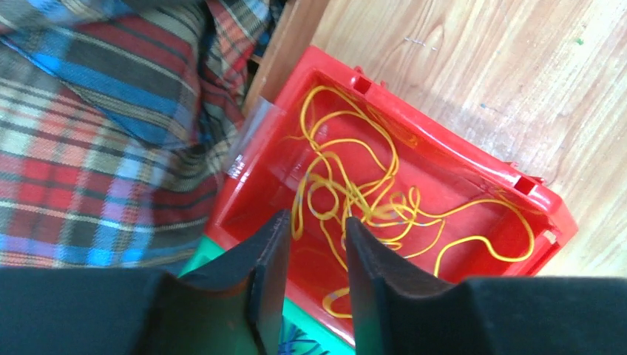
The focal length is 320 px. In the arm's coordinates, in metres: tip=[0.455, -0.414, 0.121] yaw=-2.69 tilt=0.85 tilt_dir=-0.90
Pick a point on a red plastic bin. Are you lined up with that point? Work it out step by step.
Red plastic bin: pixel (453, 188)
Spot straight below the gripper: (348, 200)
Offset right in the picture: about 0.073 m
Offset up in the picture: about 0.011 m
Picture right, in the arm's axes = (cos(yaw), sin(yaw)) = (cos(-2.69), sin(-2.69)) = (-0.900, -0.436)
Picture up, in the arm's axes = (-sin(yaw), cos(yaw)) = (0.436, -0.900)
Move = offset right * picture right + offset up * picture up = 0.073 * (-0.900, -0.436) + 0.011 * (0.436, -0.900) = (-0.061, -0.042) m
Target = tip + move = (0.455, -0.414) + (-0.061, -0.042) = (0.394, -0.456) m
Distance to move = sqrt((-0.061)^2 + (-0.042)^2) = 0.074 m
Lined up (within 0.02 m)? 0.074 >= 0.02, so no
